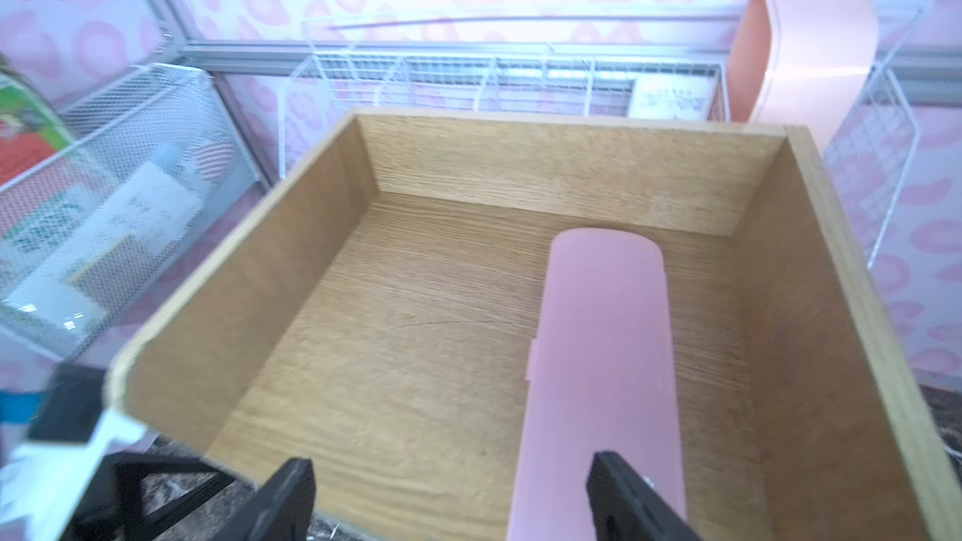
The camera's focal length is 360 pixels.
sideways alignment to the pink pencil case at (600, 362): 8.8 centimetres right
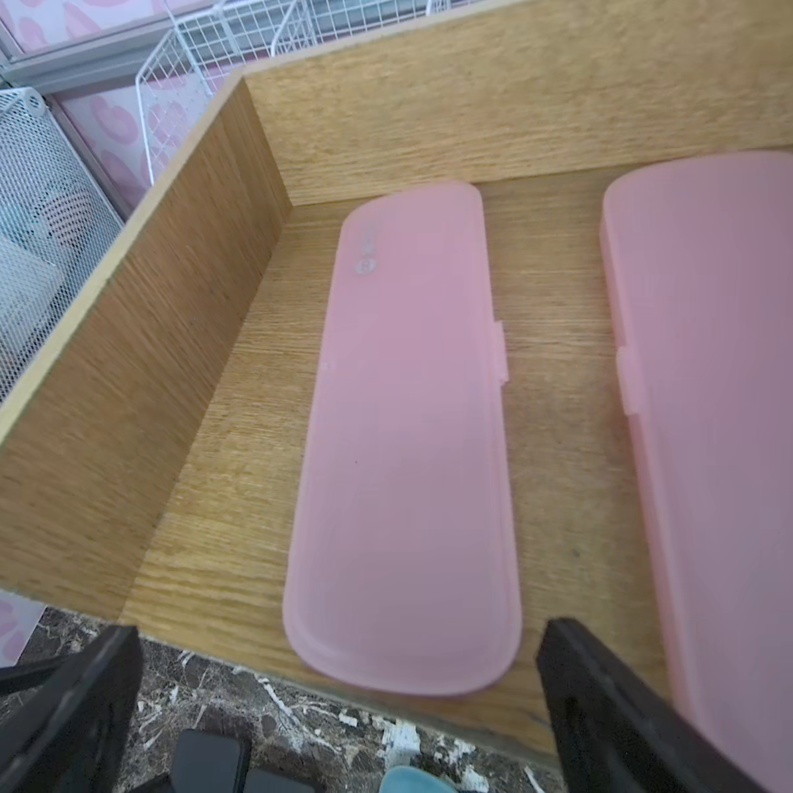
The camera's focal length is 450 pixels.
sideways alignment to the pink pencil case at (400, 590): 2.1 centimetres right
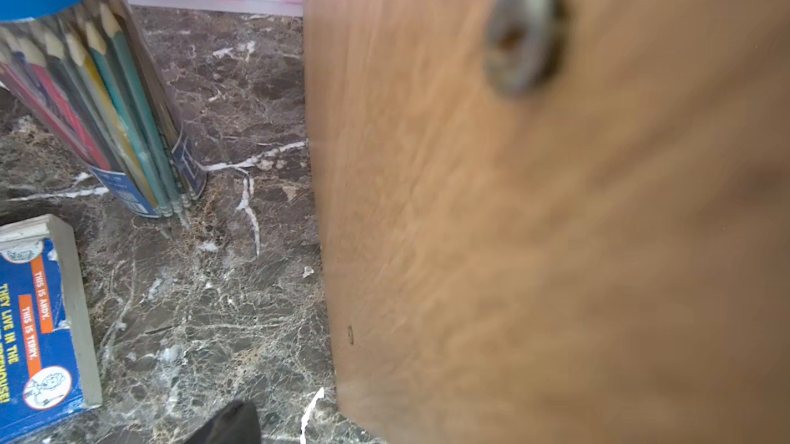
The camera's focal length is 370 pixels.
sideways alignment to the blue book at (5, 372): 26.3 centimetres left
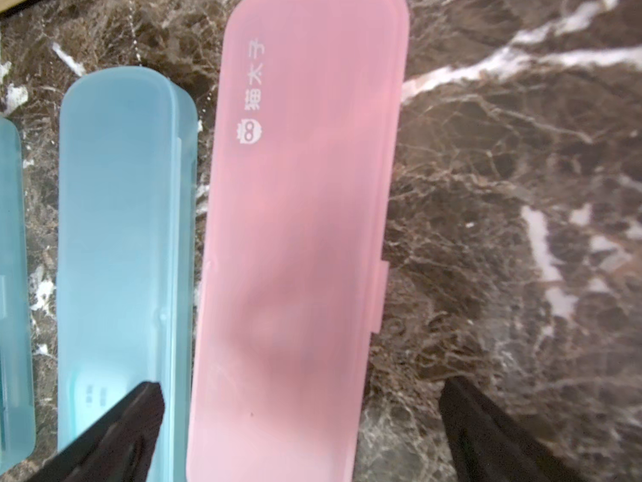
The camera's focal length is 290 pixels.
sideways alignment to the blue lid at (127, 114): 8.2 centimetres left
